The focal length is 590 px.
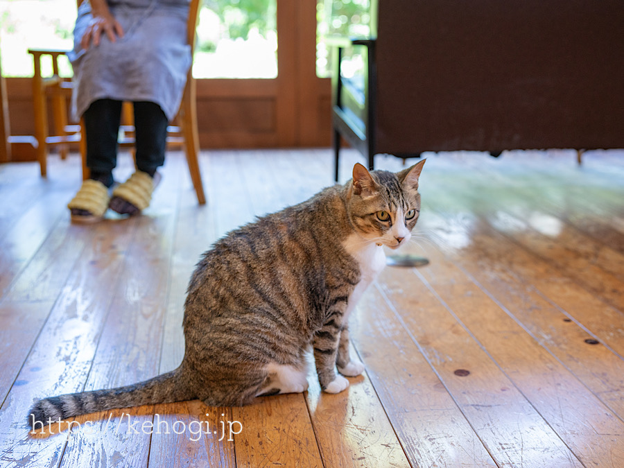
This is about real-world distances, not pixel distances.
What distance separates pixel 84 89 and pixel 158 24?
444 mm

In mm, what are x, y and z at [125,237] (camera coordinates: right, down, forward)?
(-789, 15, 2482)

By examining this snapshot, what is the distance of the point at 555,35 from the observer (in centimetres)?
231

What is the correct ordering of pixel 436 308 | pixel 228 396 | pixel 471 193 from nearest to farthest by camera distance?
pixel 228 396 < pixel 436 308 < pixel 471 193

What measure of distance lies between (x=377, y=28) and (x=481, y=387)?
1431 mm

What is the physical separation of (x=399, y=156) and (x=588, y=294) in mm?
966

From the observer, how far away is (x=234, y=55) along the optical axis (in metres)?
4.36

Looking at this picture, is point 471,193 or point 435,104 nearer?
point 435,104

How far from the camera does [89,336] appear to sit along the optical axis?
5.37 feet

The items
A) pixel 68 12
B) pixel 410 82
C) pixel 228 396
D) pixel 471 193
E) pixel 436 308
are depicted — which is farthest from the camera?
pixel 68 12

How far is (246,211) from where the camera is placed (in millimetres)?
2828

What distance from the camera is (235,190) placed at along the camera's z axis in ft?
10.7

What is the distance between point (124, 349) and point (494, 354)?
3.23 ft

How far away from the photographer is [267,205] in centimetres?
293

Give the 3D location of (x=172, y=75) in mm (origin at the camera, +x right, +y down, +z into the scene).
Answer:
(-618, -706, 2611)

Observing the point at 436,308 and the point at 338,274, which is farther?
the point at 436,308

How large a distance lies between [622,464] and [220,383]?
82cm

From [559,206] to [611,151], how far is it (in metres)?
1.64

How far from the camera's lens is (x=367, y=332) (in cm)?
169

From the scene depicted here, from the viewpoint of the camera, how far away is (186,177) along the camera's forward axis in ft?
11.7

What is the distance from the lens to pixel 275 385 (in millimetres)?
1343

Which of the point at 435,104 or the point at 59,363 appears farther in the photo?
the point at 435,104

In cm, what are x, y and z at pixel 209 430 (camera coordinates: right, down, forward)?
(-22, 41, 123)
